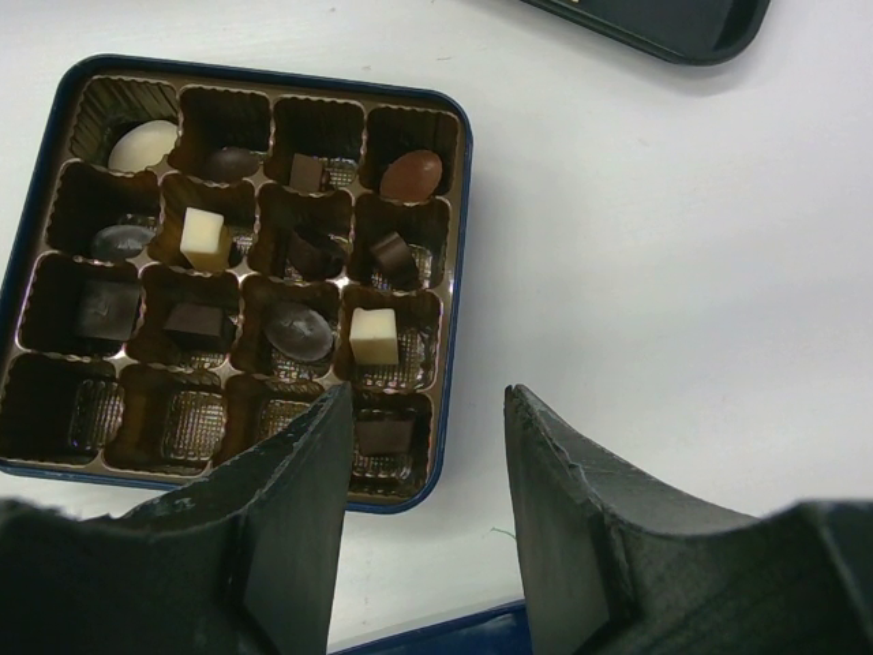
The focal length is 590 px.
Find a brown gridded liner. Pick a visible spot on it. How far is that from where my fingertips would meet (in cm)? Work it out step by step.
Where the fingertips would meet: pixel (427, 396), depth ≈ 15.0 cm
Brown gridded liner: pixel (141, 410), depth ≈ 25.7 cm
Ahead = object depth − fingertip depth = 25.7 − 15.0 = 10.7 cm
Right of the fingertips ≈ -12.7 cm
Down from the fingertips ≈ 1.8 cm
Total distance = √(ahead² + right² + down²) = √(10.7² + (-12.7)² + 1.8²) = 16.7 cm
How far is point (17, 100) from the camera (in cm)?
31.7
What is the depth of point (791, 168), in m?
0.328
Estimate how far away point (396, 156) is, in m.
0.298
